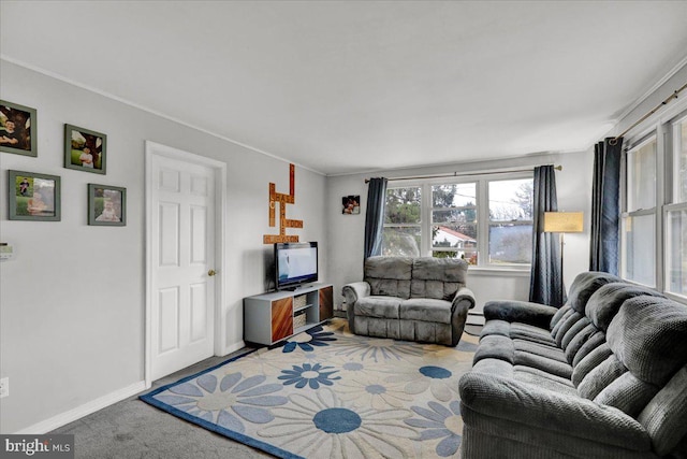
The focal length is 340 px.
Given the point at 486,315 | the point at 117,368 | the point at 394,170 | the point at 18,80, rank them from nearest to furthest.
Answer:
the point at 18,80 → the point at 117,368 → the point at 486,315 → the point at 394,170

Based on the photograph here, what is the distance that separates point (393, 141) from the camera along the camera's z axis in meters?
4.01

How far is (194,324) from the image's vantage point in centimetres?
357

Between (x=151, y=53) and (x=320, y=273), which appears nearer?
(x=151, y=53)

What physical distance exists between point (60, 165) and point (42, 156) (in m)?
0.11

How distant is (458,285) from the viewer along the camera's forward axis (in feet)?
15.2

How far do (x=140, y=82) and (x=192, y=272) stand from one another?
188cm

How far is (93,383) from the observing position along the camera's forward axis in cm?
254

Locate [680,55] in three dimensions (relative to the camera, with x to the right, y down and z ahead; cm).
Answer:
(210, -108, 209)

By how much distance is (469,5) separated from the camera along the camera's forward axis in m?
1.63

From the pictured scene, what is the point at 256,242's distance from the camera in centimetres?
432

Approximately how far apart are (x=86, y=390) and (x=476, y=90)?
3728 mm

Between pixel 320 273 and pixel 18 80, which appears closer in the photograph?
pixel 18 80

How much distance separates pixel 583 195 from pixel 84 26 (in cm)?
539

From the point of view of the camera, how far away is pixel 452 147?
14.1ft

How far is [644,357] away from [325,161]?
13.9 ft

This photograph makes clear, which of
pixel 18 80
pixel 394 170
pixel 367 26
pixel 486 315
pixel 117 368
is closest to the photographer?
pixel 367 26

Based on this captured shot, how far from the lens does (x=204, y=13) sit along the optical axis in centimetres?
169

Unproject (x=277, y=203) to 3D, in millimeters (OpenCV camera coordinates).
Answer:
(-934, -364, 4742)

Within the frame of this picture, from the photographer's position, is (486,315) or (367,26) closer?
(367,26)

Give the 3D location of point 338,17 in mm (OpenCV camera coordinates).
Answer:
(-25, -1084, 1718)

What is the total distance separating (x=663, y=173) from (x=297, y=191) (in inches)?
163

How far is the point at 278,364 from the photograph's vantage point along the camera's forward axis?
3.43 metres
